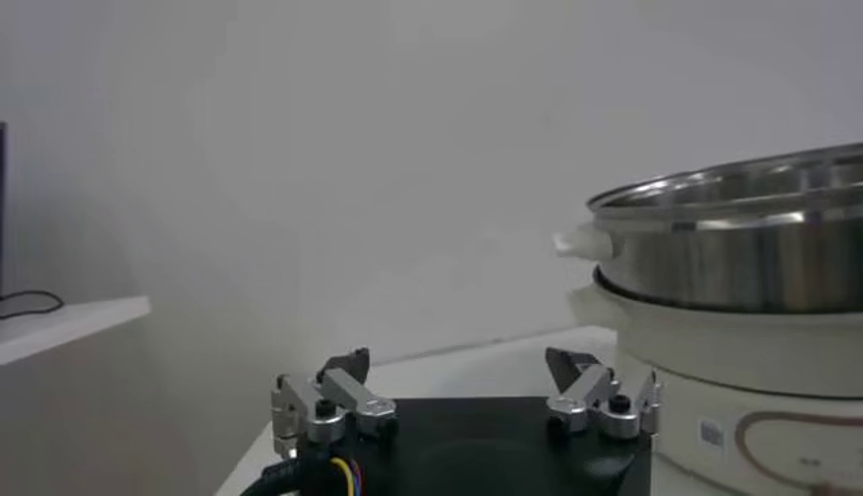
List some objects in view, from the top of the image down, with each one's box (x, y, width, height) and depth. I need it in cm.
stainless steel steamer pot: [556, 143, 307, 170]; 25.3 cm
white electric cooker: [556, 146, 307, 349]; 27.3 cm
white shelf: [0, 297, 151, 68]; 38.1 cm

